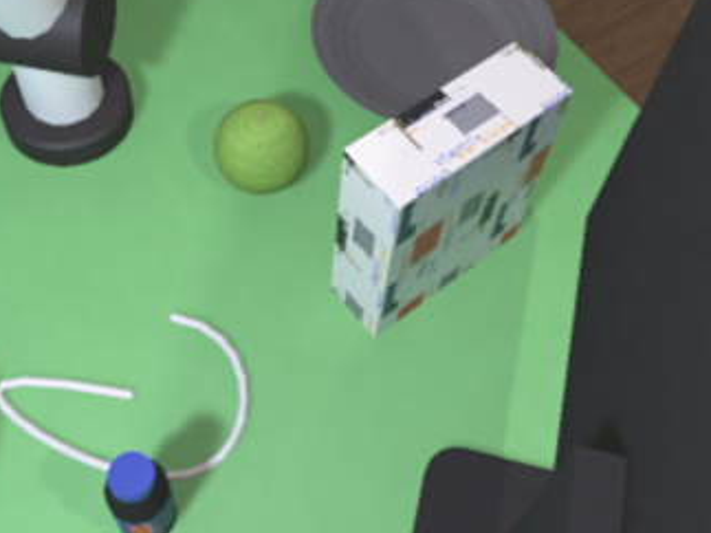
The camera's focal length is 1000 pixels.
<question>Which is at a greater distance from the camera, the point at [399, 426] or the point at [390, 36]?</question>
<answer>The point at [390, 36]</answer>
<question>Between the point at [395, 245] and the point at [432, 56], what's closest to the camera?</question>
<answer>The point at [395, 245]</answer>
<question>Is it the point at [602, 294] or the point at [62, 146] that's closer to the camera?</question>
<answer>The point at [602, 294]</answer>
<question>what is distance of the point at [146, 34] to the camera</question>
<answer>96.3 cm</answer>
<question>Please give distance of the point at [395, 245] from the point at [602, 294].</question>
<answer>14.3 cm</answer>
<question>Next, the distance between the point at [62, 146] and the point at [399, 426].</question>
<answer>37.2 cm</answer>
